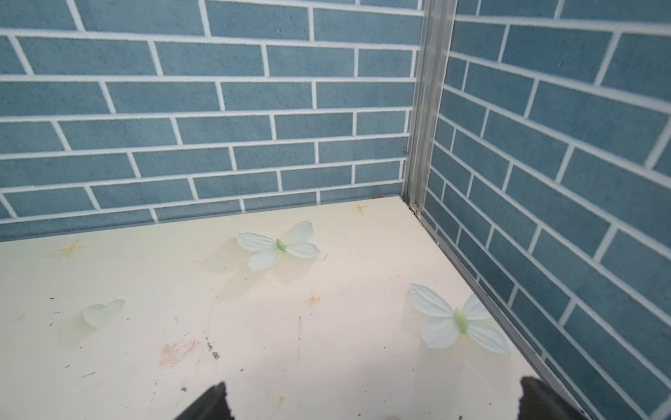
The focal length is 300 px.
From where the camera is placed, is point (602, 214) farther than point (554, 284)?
No

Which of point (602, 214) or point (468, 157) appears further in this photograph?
point (468, 157)

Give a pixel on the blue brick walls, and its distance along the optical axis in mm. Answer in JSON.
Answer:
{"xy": [170, 88], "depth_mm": 404}

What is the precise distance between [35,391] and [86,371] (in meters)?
0.031

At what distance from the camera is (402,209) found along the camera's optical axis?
47.6cm

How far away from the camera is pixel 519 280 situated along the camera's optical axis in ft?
1.090

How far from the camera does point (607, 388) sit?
0.235 meters

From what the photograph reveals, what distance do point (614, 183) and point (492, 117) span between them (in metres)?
0.161

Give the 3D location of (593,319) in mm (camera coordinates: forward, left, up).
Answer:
(244, -237, -93)

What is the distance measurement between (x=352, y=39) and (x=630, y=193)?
36.2cm

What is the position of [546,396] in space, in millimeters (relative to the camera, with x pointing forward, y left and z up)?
(63, -49, -41)

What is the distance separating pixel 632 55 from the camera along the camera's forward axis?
0.649 ft

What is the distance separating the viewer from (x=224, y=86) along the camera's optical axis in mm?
416

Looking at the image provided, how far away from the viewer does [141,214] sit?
471mm

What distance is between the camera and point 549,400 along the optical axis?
6.1cm

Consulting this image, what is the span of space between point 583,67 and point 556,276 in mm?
184

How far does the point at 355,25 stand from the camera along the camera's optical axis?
0.415 meters

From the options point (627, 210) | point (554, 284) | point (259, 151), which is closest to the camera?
point (627, 210)
